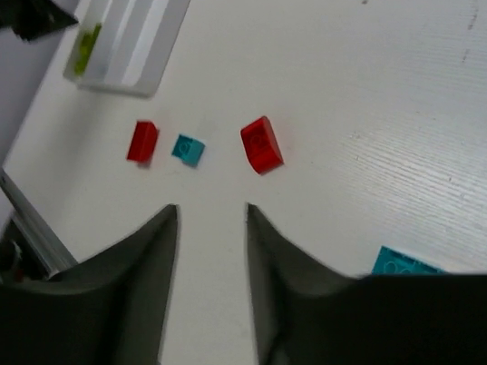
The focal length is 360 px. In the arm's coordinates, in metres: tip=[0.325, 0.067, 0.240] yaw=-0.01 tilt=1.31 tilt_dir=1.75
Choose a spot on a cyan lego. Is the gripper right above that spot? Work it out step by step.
Cyan lego: at (404, 263)
Spot straight below the gripper: (361, 265)
Gap right in the image: about 0.040 m
Gap up in the image: about -0.003 m
Image right, in the arm's axes = (cos(yaw), sin(yaw)) = (cos(-0.01), sin(-0.01)) = (1.000, -0.010)
Image up, in the arm's axes = (-sin(yaw), cos(yaw)) = (0.010, 1.000)
Move = gap right * image right + gap up * image up = 0.040 * (1.000, -0.010) + (-0.003) * (0.010, 1.000) = (0.040, -0.003) m
Goal = tip + move = (0.325, 0.067) + (0.040, -0.003) = (0.365, 0.064) m
Length of the move = sqrt(0.040^2 + (-0.003)^2) = 0.040 m
Lined up (within 0.02 m)? 0.040 >= 0.02, so no
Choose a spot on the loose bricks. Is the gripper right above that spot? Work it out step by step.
Loose bricks: at (189, 150)
Spot straight below the gripper: (361, 265)
Gap right in the image: about -0.197 m
Gap up in the image: about 0.156 m
Image right, in the arm's axes = (cos(yaw), sin(yaw)) = (cos(-0.01), sin(-0.01)) = (1.000, -0.010)
Image up, in the arm's axes = (-sin(yaw), cos(yaw)) = (0.010, 1.000)
Move = gap right * image right + gap up * image up = -0.197 * (1.000, -0.010) + 0.156 * (0.010, 1.000) = (-0.195, 0.158) m
Goal = tip + move = (0.325, 0.067) + (-0.195, 0.158) = (0.130, 0.225) m
Length of the move = sqrt((-0.195)^2 + 0.158^2) = 0.251 m
Lined up (within 0.02 m)? 0.251 >= 0.02, so no
